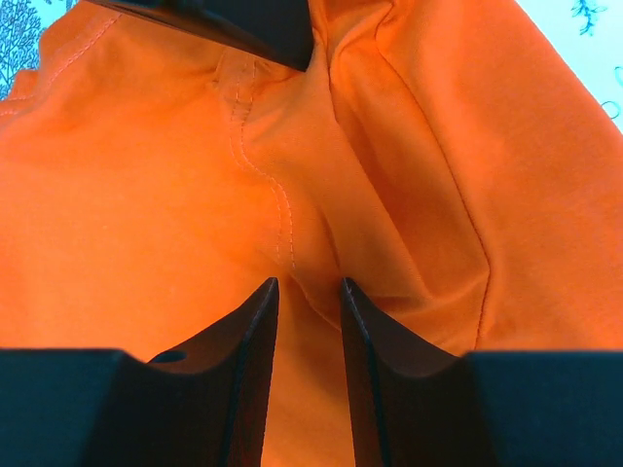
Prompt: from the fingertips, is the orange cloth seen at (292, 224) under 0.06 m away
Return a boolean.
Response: true

